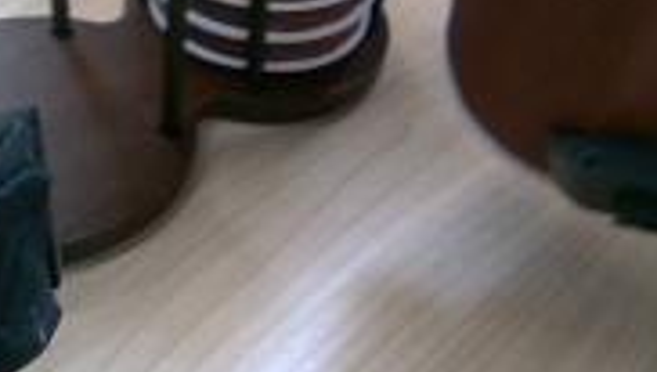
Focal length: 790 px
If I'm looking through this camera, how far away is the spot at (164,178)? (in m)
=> 0.253 m
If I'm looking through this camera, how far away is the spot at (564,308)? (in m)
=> 0.255 m
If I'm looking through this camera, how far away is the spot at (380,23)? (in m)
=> 0.319 m
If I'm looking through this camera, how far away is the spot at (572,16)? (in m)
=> 0.160 m
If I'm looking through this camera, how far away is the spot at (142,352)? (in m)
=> 0.225 m
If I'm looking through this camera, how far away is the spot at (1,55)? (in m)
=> 0.277 m
